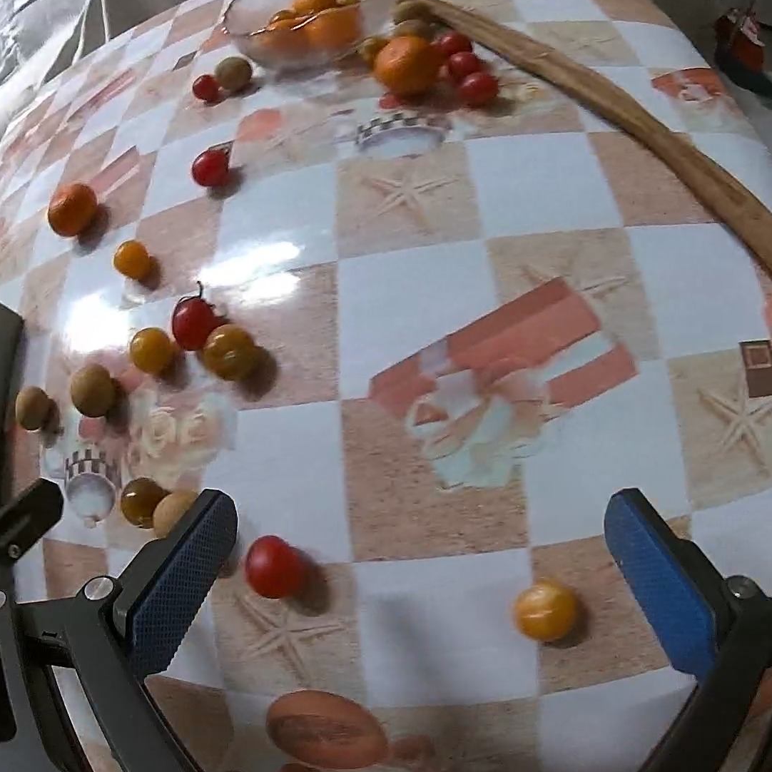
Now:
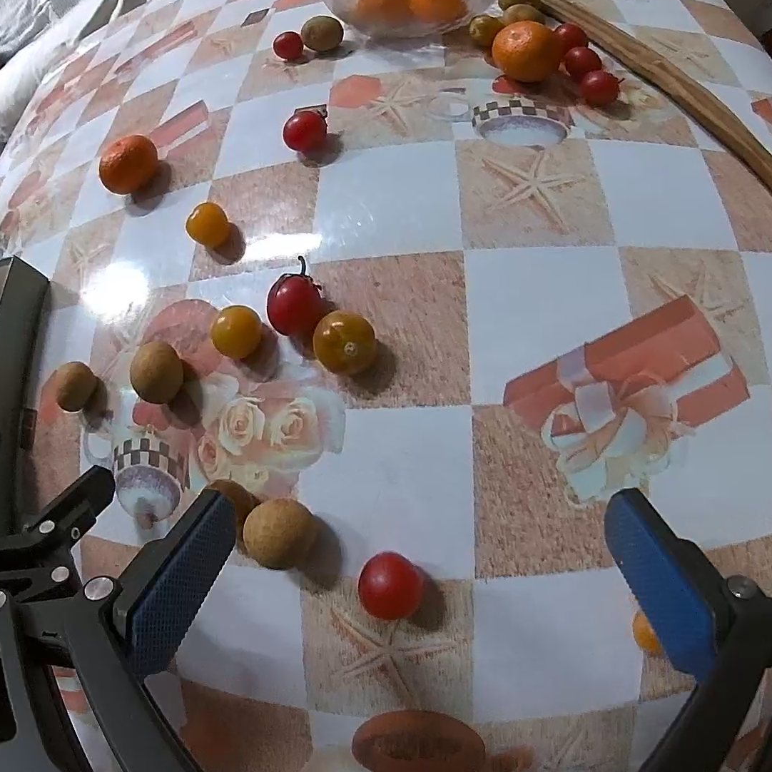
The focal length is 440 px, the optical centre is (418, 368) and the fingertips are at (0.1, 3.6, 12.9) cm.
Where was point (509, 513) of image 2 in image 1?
[379, 499]
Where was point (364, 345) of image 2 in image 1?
[243, 353]
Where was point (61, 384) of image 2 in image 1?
[21, 408]
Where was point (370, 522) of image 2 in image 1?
[259, 511]
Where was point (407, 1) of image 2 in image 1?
[301, 33]
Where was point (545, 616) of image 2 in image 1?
[424, 600]
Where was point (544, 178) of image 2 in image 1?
[417, 183]
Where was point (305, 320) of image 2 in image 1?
[201, 336]
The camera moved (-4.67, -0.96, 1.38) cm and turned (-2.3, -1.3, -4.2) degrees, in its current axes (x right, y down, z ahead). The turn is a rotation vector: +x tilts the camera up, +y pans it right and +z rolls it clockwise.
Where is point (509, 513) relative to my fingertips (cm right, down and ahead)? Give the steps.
Match in image 1: (379, 499)
Lens distortion: small
With the camera's turn undone = (379, 499) rotated by (2.3, 1.3, 4.2) degrees = (381, 477)
Parallax in x = 381 − 509 = -128 px
Pixels from centre = 381 − 418 = -37 px
Depth = (focal length × move right − pixels from centre × move ahead) / parallax = (440 × (-4.67) − (-37) × 1.38) / (-128) = (-2054.8 − (-51.06)) / (-128) = -2003.74 / (-128) = 15.7 cm
Right of the camera ≈ 3.4 cm
Down from the camera ≈ 5.4 cm
From the fingertips = (right, down, depth) − fingertips = (3.4, 5.4, 15.7) − (0.1, 3.6, 12.9) = (3.3, 1.8, 2.8) cm
Between the fingers? no
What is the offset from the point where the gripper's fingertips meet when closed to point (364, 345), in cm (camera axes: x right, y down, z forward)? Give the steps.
Match in image 1: (243, 353)
Lens distortion: too large to triangulate
Estimated depth ≈ 15.6 cm
Right of the camera = (x − centre x) × depth / focal length = (364 − 418) × 15.6 / 440 = -1.9 cm
Down from the camera = (y − centre y) × depth / focal length = (345 − 368) × 15.6 / 440 = -0.8 cm
From the fingertips = (right, down, depth) − fingertips = (-1.9, -0.8, 15.6) − (0.1, 3.6, 12.9) = (-2.0, -4.4, 2.7) cm
Between the fingers? no
